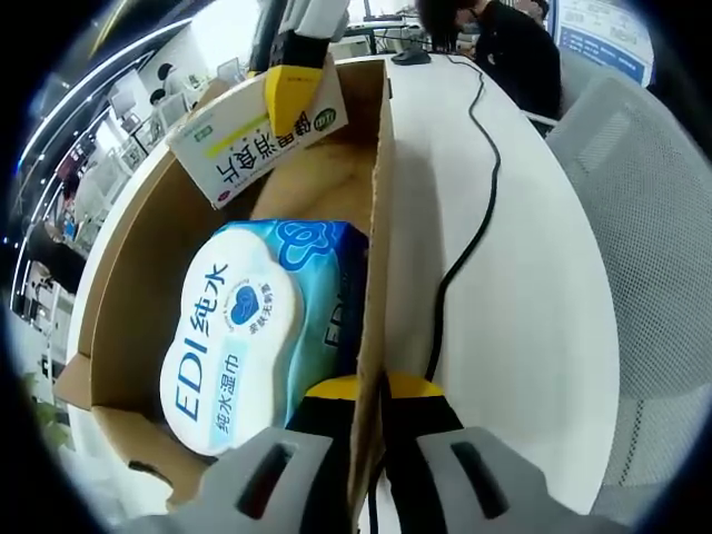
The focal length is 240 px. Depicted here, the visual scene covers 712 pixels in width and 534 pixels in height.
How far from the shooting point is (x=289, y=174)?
0.208 m

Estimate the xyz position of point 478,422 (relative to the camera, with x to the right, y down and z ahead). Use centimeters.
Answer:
(6.0, 8.3, 10.0)

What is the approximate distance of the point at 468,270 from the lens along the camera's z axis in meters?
0.141

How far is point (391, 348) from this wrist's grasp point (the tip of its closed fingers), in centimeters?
1.6

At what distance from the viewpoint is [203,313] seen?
8.3 centimetres

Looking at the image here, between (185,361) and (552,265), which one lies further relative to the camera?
(552,265)

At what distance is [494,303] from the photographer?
12.9cm

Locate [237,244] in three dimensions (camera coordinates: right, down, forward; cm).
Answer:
(-6.2, -1.3, 9.7)

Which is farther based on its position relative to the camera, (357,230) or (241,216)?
(241,216)

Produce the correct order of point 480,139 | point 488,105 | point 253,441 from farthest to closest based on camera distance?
point 488,105 > point 480,139 > point 253,441

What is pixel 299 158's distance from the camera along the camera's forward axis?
8.60 inches

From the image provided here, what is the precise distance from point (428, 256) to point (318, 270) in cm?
8.1

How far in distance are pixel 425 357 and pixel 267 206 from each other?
177mm

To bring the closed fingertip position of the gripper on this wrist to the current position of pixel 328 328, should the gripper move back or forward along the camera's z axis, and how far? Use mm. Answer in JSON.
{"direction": "back", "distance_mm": 31}

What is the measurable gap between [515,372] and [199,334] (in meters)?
0.163

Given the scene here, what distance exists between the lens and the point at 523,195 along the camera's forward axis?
162mm

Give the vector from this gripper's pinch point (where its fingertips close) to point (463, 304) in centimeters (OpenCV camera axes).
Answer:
(5.8, -3.1, 0.7)

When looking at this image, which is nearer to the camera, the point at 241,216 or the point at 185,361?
the point at 185,361

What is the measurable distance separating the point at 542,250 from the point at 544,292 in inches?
1.30

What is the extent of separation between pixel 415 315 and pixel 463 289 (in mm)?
34

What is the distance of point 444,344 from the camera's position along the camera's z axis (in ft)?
0.404

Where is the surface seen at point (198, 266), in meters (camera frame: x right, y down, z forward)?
(-0.086, -0.002, 0.095)

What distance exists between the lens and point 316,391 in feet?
0.260

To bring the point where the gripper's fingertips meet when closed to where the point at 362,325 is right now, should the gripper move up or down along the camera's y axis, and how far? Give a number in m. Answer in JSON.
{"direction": "up", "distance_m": 0.023}

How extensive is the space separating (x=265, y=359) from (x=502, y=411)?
12.4cm

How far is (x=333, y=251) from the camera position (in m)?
0.101

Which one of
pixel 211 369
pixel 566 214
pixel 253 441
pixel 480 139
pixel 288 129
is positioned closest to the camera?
pixel 253 441
